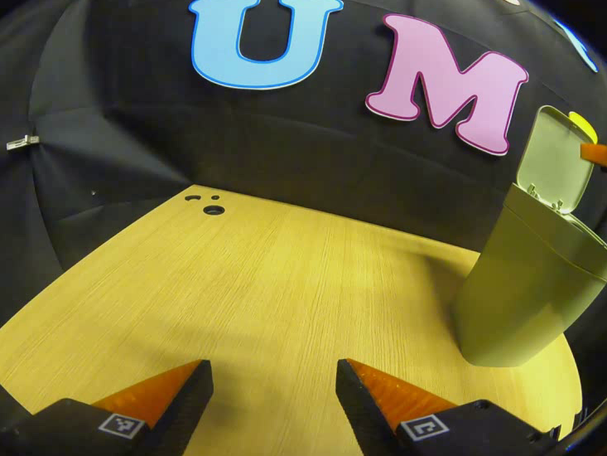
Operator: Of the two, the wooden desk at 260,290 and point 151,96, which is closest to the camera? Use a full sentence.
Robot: The nearer to the camera, of the wooden desk at 260,290 and point 151,96, is the wooden desk at 260,290.
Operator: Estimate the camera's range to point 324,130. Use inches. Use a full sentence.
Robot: The depth of point 324,130 is 21.8 in.
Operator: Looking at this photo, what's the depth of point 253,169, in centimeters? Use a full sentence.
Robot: Point 253,169 lies at roughly 64.9 cm from the camera.
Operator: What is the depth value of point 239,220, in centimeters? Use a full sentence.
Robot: From where the picture was taken, point 239,220 is about 61.7 cm away.
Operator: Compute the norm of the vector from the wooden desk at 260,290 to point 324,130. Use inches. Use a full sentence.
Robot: The segment joining the wooden desk at 260,290 and point 324,130 has a length of 15.9 in.
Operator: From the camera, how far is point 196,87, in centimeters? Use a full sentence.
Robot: The camera sees point 196,87 at a depth of 50.8 cm.
